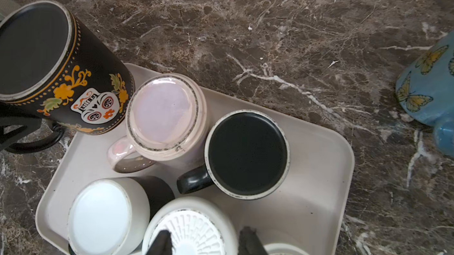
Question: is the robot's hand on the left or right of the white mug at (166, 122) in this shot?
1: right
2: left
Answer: 1

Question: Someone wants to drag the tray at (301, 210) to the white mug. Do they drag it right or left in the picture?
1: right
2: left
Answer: 2

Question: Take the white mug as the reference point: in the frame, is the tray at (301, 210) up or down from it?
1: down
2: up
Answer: 1

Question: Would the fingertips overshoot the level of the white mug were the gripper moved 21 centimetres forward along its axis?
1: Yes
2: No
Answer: 1

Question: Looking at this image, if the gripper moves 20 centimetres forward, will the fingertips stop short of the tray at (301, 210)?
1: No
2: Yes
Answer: 1

